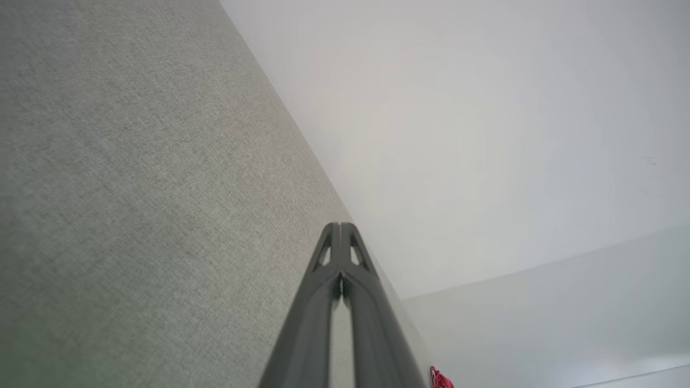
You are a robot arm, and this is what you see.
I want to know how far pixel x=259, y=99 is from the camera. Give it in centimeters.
Approx. 33 cm.
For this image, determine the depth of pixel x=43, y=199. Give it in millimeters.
Approx. 118 mm.
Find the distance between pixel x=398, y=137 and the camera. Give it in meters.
Approx. 0.57 m.
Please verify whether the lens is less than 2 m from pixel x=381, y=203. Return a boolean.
True
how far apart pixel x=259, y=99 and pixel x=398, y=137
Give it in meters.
Approx. 0.33 m.
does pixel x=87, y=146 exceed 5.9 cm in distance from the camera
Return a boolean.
True
